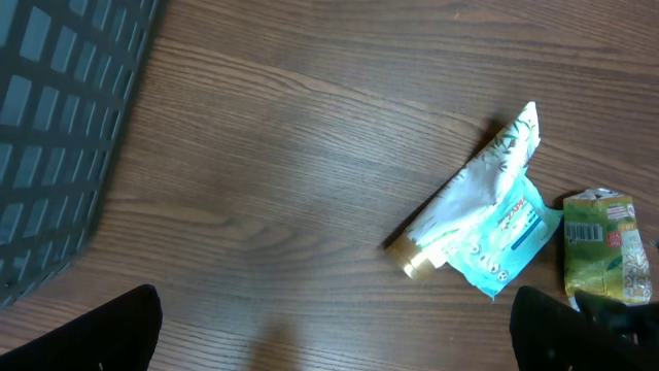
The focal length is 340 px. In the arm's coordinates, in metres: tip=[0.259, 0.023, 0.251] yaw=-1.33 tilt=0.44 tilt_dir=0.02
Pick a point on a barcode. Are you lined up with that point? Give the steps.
Barcode: pixel (580, 231)
Where the gripper would land: (303, 212)
Error right in the picture ~ 0.297 m
Error up in the picture ~ -0.016 m
Picture right, in the arm's axes = (cos(yaw), sin(yaw)) = (cos(-1.33), sin(-1.33)) = (0.238, -0.971)
Picture up, in the arm's axes = (-sin(yaw), cos(yaw)) = (0.971, 0.238)
Move = error right * picture right + error up * picture up = 0.297 * (0.238, -0.971) + (-0.016) * (0.971, 0.238) = (0.055, -0.292) m
New position = tip + move = (0.259, 0.023) + (0.055, -0.292) = (0.314, -0.269) m
Length of the move = sqrt(0.055**2 + (-0.292)**2) = 0.297 m
Lined up (within 0.02 m)? 0.297 >= 0.02, so no
